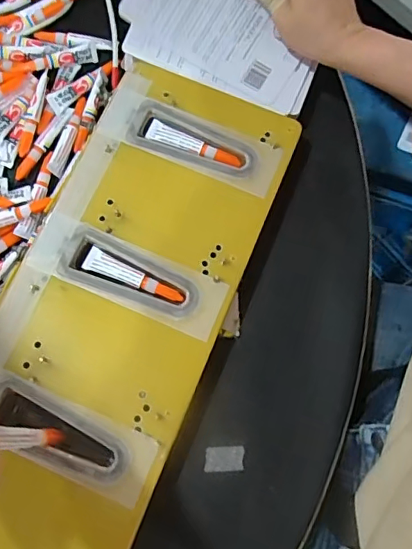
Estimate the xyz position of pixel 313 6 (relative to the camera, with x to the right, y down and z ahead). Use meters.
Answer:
(0.087, -0.219, 0.414)

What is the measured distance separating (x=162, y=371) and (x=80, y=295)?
8.8cm

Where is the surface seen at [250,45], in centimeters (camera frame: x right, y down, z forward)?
(4.0, -21.1, 46.2)

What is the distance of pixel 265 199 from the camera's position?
432mm

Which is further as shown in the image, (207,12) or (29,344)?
(207,12)

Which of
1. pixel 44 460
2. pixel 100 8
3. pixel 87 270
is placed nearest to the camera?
pixel 44 460

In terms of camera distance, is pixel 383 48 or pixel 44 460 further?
pixel 383 48

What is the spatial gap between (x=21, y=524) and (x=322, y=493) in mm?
228

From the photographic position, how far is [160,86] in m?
0.45

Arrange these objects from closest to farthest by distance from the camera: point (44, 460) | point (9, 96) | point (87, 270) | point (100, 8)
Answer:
1. point (44, 460)
2. point (87, 270)
3. point (9, 96)
4. point (100, 8)

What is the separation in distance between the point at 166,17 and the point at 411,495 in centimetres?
40.6

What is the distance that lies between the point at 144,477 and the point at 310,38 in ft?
1.23

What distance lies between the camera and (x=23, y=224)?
0.44 metres

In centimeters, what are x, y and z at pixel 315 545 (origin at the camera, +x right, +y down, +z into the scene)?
(9.3, 23.2, 46.9)

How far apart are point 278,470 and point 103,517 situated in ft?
0.47

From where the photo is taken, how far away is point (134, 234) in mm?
418

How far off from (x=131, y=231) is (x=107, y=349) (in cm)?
9.7

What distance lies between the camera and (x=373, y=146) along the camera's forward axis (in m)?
0.84

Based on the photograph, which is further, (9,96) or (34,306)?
(9,96)

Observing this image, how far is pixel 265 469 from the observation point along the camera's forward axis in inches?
16.72

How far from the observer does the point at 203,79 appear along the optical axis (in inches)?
18.07

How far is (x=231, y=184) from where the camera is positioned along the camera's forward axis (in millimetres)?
434

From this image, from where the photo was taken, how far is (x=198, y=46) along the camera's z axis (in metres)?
0.46
